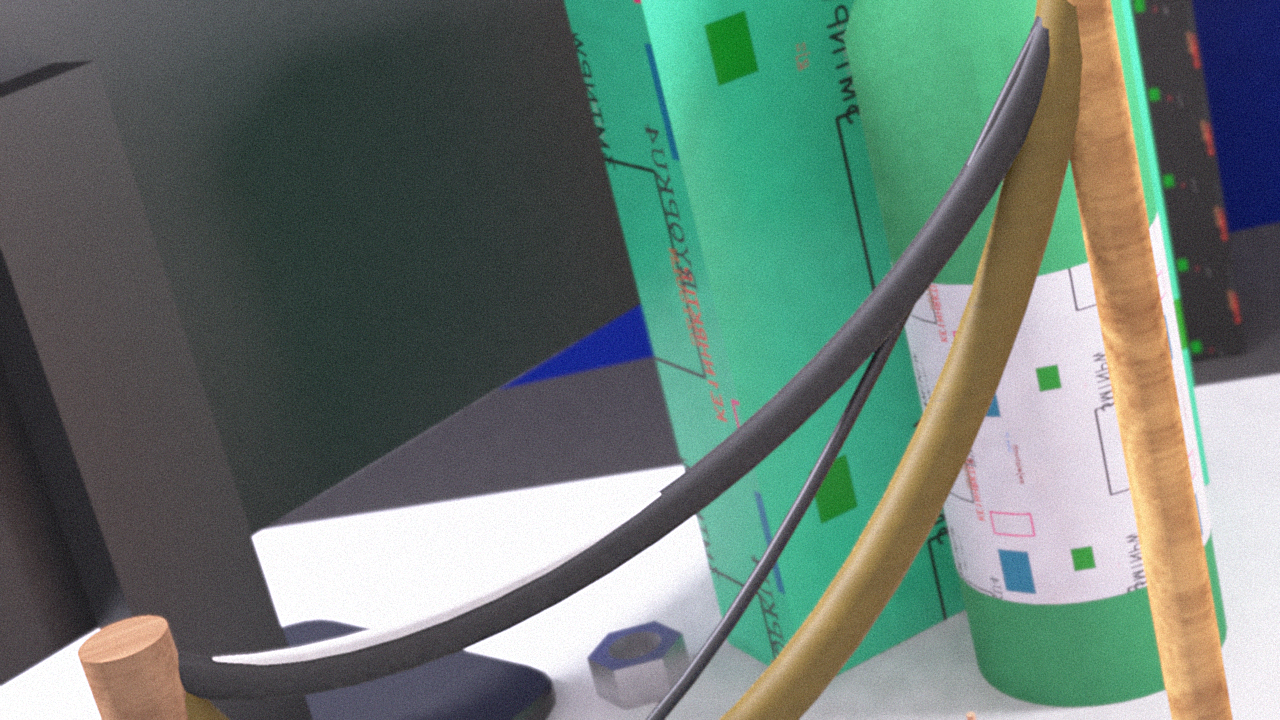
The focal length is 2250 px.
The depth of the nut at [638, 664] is 0.828 m.
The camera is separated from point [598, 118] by 0.787 m.
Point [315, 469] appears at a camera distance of 0.853 m.
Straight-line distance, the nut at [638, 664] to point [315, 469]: 0.144 m.
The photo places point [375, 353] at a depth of 0.871 m.
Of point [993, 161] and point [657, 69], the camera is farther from point [657, 69].
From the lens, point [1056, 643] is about 0.753 m away.
